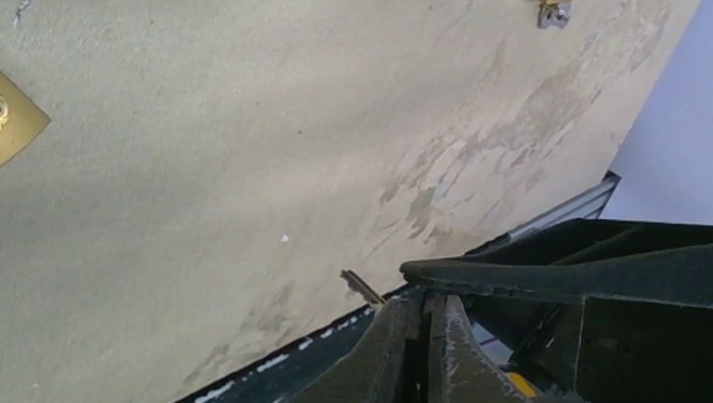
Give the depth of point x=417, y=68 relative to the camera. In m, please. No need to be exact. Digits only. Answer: 0.34
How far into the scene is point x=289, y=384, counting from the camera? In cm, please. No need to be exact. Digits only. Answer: 44
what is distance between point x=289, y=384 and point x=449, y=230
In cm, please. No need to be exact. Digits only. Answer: 16
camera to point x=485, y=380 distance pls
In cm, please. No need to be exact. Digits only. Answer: 9
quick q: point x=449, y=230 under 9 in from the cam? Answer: no
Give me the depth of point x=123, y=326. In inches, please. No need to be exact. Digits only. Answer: 12
